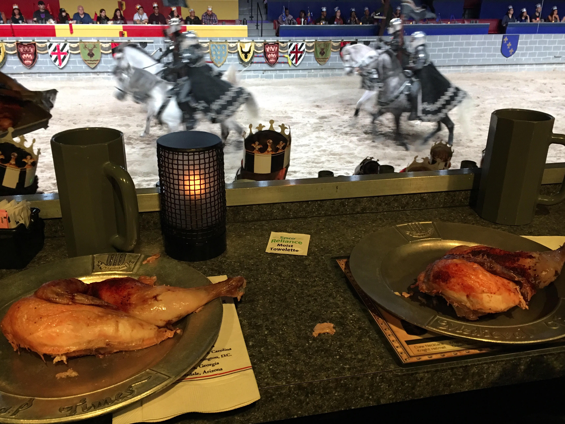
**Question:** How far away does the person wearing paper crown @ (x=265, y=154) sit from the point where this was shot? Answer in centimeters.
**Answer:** Roughly 308.6 centimeters.

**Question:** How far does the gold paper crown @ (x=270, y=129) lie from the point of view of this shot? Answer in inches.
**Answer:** Roughly 124.5 inches.

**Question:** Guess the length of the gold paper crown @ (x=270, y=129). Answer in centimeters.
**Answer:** Roughly 18.5 centimeters.

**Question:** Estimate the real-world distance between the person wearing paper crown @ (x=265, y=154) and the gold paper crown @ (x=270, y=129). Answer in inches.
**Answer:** Roughly 5.6 inches.

